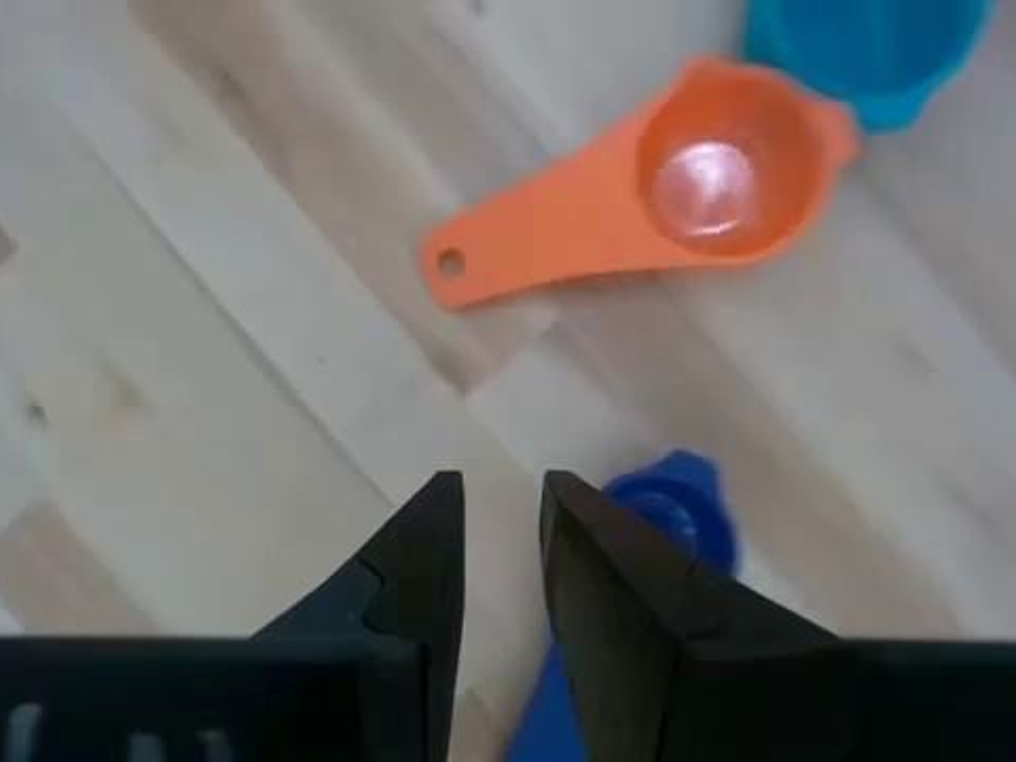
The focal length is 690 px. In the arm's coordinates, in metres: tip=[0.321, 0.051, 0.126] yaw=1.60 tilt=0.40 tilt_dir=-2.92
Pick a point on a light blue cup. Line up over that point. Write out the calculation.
Light blue cup: pixel (871, 51)
Spot straight below the gripper: (498, 446)
Error right in the image ≈ 0.119 m
Error up in the image ≈ 0.128 m
Image right, in the arm's axes = (cos(yaw), sin(yaw)) = (cos(1.60), sin(1.60)) = (-0.029, 1.000)
Image up, in the arm's axes = (-sin(yaw), cos(yaw)) = (-1.000, -0.029)
Move = error right × image right + error up × image up = 0.119 × (-0.029, 1.000) + 0.128 × (-1.000, -0.029) = (-0.131, 0.115) m
Target = tip + move = (0.321, 0.051) + (-0.131, 0.115) = (0.190, 0.166) m
Distance to move = √((-0.131)² + 0.115²) = 0.174 m
Already lined up (within 0.02 m)? 0.174 ≥ 0.02, so no
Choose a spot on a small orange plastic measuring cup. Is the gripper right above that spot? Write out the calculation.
Small orange plastic measuring cup: pixel (697, 187)
Spot straight below the gripper: (498, 446)
Error right in the image ≈ 0.064 m
Error up in the image ≈ 0.084 m
Image right, in the arm's axes = (cos(yaw), sin(yaw)) = (cos(1.60), sin(1.60)) = (-0.029, 1.000)
Image up, in the arm's axes = (-sin(yaw), cos(yaw)) = (-1.000, -0.029)
Move = error right × image right + error up × image up = 0.064 × (-0.029, 1.000) + 0.084 × (-1.000, -0.029) = (-0.086, 0.062) m
Target = tip + move = (0.321, 0.051) + (-0.086, 0.062) = (0.235, 0.113) m
Distance to move = √((-0.086)² + 0.062²) = 0.106 m
Lined up (within 0.02 m)? 0.106 ≥ 0.02, so no
